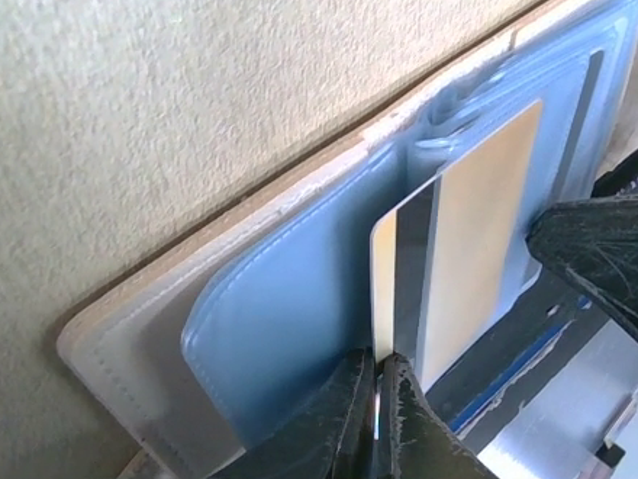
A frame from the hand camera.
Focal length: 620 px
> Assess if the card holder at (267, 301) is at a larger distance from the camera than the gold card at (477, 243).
No.
